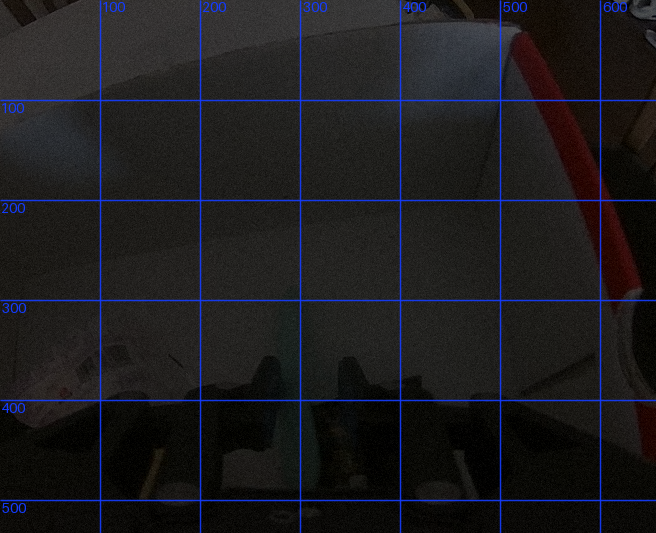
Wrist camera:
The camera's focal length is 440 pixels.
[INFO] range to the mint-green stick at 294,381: 6.6 in
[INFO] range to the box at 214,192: 7.3 in
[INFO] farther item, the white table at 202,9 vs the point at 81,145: The white table at 202,9
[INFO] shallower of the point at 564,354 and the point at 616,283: The point at 616,283
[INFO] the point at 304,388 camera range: 6.5 in
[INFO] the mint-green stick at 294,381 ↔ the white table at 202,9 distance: 12.6 in
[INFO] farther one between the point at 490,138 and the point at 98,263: The point at 98,263
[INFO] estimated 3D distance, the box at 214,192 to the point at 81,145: 2.4 in
